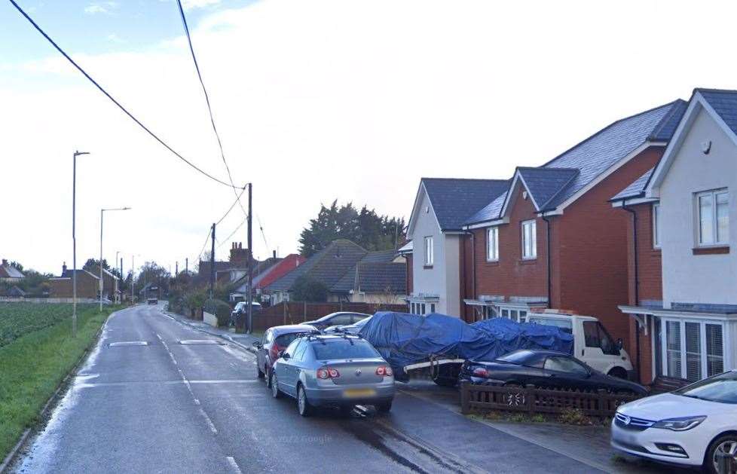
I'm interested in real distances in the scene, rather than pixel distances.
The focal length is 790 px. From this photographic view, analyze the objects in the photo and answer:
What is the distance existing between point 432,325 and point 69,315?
185ft

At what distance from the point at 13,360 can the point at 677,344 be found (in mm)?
19518

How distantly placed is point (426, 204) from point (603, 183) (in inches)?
434

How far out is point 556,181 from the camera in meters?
24.7

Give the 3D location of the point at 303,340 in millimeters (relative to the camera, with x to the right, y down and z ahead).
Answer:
(-1334, 2129, 16141)

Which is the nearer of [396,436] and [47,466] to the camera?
[47,466]

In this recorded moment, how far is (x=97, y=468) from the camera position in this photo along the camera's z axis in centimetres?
1052

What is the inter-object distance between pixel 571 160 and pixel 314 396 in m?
16.6

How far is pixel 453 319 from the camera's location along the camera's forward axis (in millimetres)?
19844

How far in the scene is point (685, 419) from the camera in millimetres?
9867

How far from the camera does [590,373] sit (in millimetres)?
15852

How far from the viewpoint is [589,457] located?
11.4 meters

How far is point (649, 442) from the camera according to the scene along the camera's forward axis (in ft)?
32.9

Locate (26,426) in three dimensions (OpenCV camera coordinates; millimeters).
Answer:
(-5871, 3263, 13547)

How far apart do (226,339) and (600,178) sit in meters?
24.1

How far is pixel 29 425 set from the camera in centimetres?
1371

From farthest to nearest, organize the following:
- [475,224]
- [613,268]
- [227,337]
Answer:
[227,337], [475,224], [613,268]

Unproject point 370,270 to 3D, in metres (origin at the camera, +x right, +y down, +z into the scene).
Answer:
(0.11, 2.05, 47.75)

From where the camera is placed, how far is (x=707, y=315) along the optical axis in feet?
52.6

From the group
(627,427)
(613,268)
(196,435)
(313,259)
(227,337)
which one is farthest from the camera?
(313,259)

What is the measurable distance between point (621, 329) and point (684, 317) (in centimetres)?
647

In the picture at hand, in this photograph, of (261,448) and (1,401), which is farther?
(1,401)

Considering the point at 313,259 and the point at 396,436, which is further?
the point at 313,259
